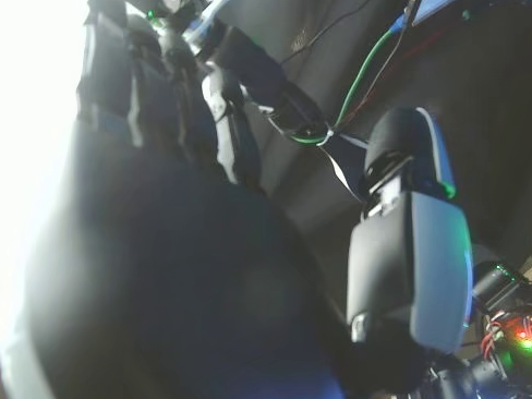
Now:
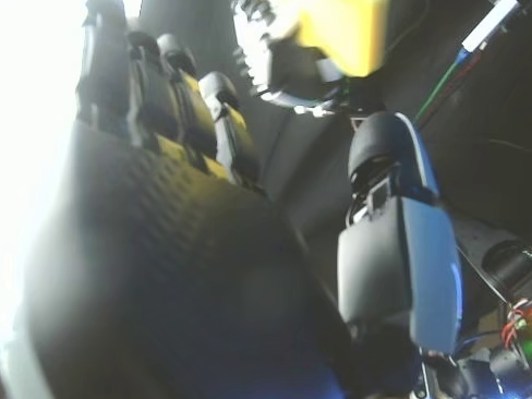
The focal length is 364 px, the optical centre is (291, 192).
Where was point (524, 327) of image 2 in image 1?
[502, 338]
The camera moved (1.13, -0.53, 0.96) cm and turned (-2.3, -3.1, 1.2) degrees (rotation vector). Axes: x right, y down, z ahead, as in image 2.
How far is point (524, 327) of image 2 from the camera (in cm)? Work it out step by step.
In image 1: (502, 338)
Lens distortion: too large to triangulate
Estimated depth: about 53.4 cm
